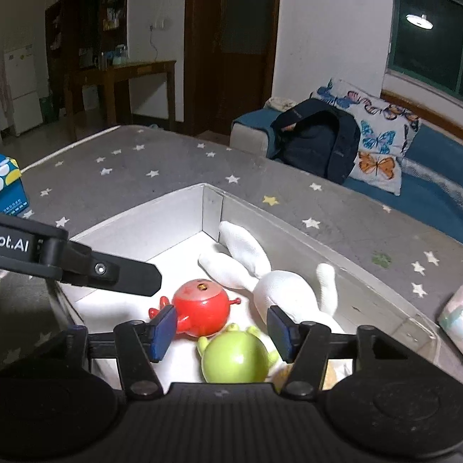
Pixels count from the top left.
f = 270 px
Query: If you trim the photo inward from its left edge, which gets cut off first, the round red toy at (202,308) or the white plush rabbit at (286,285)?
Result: the round red toy
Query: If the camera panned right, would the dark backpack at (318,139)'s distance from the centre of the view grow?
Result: no
